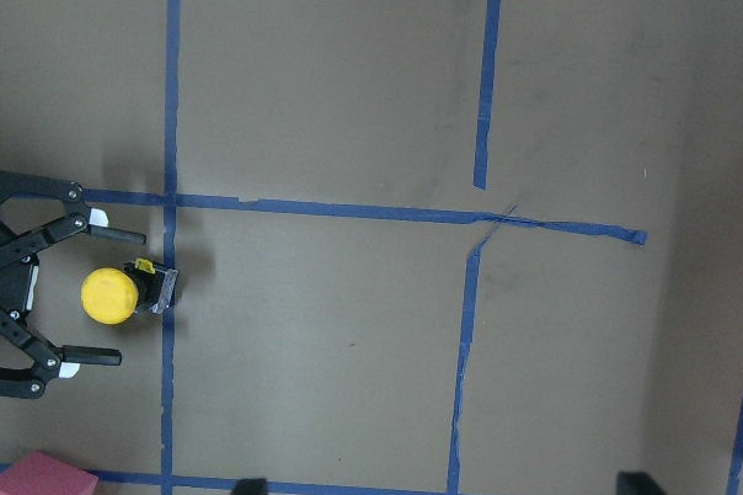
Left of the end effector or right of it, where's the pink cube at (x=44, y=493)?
left

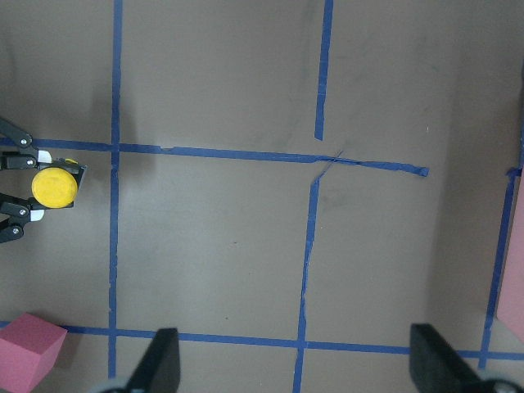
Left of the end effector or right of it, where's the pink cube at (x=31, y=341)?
left

